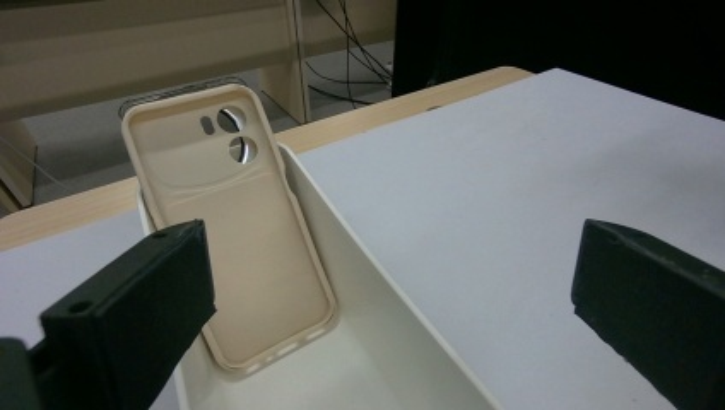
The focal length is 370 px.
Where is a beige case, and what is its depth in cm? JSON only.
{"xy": [197, 134], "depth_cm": 23.1}
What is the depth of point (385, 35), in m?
1.805
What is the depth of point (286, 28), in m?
1.570
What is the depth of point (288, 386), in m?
0.223
